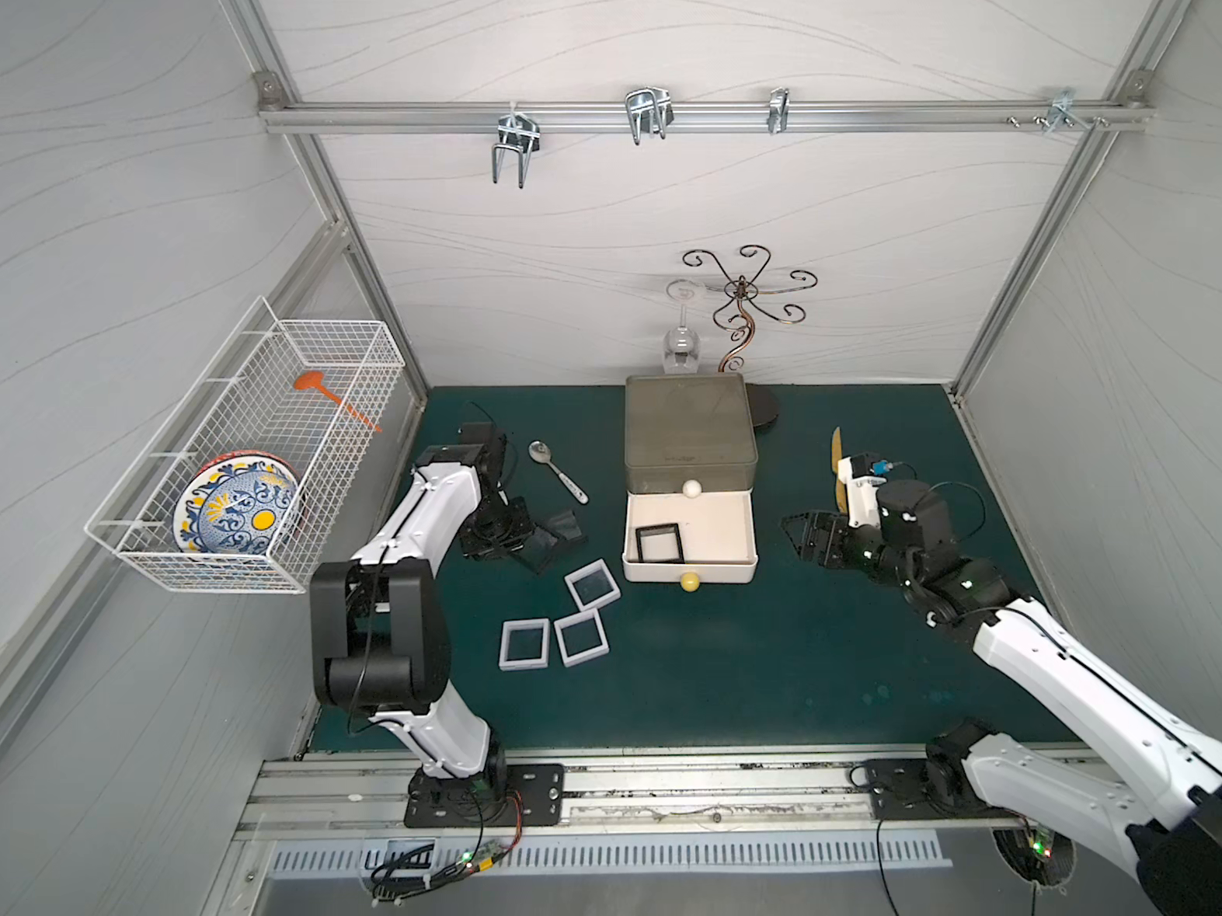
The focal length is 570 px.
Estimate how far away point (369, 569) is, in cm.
48.6
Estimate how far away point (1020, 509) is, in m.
1.09
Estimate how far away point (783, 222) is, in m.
0.98
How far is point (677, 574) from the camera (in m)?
0.85
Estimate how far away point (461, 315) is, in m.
1.11
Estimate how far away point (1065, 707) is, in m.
0.48
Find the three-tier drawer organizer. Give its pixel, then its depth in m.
(691, 461), 0.853 m
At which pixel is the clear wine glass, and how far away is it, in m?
(680, 345), 0.971 m
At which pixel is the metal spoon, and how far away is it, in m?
(537, 450), 1.109 m
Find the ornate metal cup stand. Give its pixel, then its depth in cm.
(733, 315), 86.9 cm
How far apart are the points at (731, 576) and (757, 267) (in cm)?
52.1
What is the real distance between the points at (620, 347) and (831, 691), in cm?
75.0
